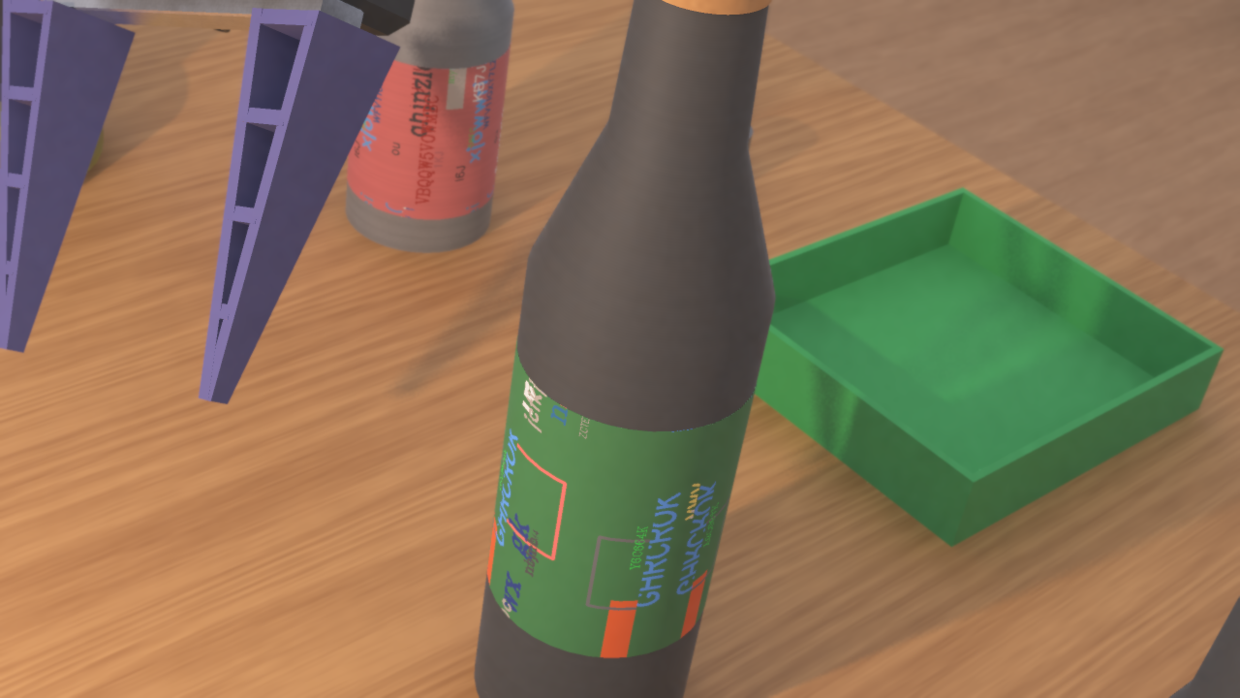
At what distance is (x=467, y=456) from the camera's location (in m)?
0.570

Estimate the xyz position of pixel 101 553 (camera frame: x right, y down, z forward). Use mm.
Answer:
(-152, 60, 511)

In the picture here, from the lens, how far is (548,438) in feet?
1.368

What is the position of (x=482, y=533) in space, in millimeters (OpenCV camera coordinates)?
(-42, 57, 540)

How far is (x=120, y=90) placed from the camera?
73.0cm

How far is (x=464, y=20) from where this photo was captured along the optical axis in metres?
0.612

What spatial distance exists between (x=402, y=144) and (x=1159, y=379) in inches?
11.13

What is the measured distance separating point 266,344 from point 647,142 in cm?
26.1

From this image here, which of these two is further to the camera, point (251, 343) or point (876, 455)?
point (876, 455)

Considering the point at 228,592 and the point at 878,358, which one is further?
the point at 878,358

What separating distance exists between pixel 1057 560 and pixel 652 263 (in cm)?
24.3

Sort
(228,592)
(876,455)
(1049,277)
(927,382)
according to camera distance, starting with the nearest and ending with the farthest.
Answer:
(228,592), (876,455), (927,382), (1049,277)

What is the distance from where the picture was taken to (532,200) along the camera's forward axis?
0.705m

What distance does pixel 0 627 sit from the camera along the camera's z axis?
1.581 ft

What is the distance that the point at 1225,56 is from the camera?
2.711 metres

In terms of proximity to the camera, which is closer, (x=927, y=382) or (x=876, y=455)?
(x=876, y=455)

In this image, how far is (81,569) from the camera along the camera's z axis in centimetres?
50.4

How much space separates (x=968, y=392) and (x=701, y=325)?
0.264m

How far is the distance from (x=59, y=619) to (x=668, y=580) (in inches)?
6.95

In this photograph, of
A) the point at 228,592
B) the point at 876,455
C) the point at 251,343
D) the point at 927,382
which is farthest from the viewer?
the point at 927,382

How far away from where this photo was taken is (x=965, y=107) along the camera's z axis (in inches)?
96.06

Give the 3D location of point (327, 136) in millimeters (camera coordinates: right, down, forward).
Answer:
(-64, -47, 385)

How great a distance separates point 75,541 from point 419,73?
0.207 meters
